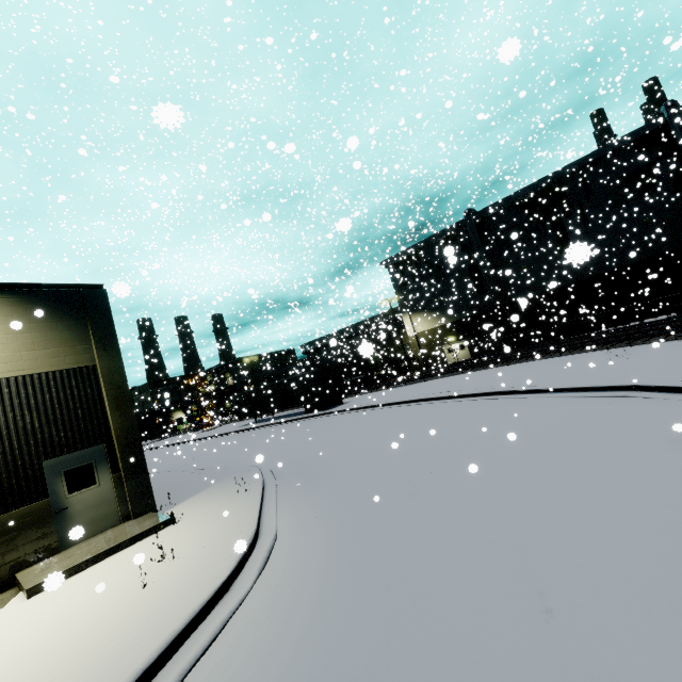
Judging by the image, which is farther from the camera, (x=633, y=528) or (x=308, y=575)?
(x=308, y=575)

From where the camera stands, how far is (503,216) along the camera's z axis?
122 ft

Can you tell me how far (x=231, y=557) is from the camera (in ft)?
21.0

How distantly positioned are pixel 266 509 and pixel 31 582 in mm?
5245

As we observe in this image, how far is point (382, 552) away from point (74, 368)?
10.5 metres

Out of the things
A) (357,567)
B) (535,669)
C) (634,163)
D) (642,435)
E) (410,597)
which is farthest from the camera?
(634,163)

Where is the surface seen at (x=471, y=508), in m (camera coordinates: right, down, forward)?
(2.39, 3.08, 6.25)

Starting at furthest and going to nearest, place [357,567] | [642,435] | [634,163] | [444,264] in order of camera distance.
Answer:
[444,264] > [634,163] > [642,435] > [357,567]

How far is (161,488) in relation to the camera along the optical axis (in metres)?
15.4

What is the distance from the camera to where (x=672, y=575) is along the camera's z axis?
11.9ft

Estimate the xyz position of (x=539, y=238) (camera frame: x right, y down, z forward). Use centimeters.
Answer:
(2054, -1063, 3525)

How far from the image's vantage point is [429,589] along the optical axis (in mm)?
4480

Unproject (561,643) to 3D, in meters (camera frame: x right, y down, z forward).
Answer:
(2.10, 2.88, 3.26)

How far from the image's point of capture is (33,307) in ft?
33.6

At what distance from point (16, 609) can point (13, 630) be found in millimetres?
1166

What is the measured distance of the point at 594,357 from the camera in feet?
55.5

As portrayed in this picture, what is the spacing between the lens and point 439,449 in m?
10.3

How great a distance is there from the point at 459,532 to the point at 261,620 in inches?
129

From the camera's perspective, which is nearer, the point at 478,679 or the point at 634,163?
the point at 478,679

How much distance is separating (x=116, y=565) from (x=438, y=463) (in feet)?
26.4

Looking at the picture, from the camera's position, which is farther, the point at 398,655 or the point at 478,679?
the point at 398,655

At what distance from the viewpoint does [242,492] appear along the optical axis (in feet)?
35.1

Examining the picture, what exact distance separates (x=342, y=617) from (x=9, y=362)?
36.1 ft
